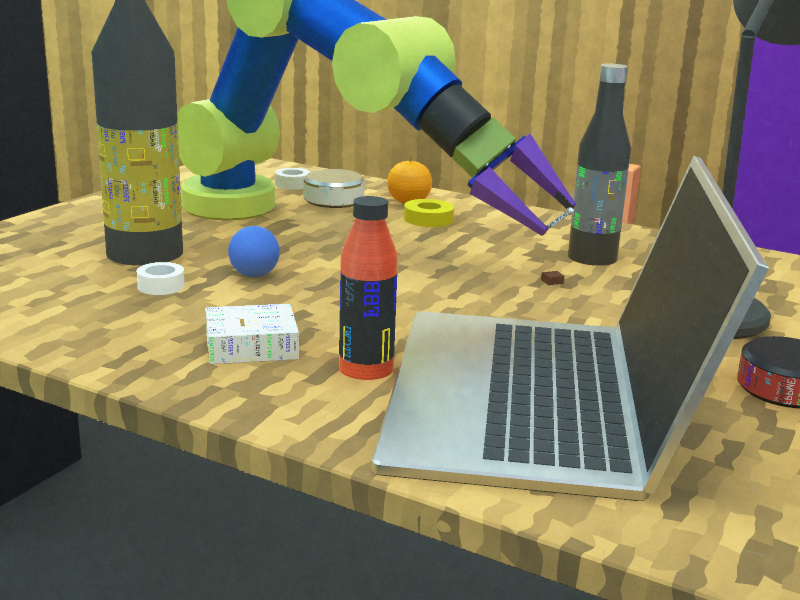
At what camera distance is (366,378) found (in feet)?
3.002

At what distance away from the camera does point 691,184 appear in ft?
3.008

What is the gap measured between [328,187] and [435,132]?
32.1cm

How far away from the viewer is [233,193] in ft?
4.353

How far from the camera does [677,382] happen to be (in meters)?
0.749

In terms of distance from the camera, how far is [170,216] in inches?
45.89

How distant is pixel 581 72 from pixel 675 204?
312.0 cm

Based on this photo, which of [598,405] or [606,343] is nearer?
[598,405]

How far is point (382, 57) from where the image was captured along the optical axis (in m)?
1.080

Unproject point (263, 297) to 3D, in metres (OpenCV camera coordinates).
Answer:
(-0.145, -0.003, 1.090)

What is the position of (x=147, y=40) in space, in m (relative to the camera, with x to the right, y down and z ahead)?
(-0.268, -0.276, 1.090)

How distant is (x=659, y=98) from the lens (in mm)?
3949

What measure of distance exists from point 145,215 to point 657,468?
0.660 m

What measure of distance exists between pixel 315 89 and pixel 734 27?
160.9 centimetres

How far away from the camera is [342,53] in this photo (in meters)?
1.111

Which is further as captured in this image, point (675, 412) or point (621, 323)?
point (621, 323)

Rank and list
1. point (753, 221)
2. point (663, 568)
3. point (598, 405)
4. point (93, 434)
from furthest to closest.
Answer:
point (753, 221), point (93, 434), point (598, 405), point (663, 568)

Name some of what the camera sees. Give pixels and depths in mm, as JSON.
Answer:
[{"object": "can", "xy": [333, 187], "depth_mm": 1390}, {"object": "ball", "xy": [253, 251], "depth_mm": 1111}]
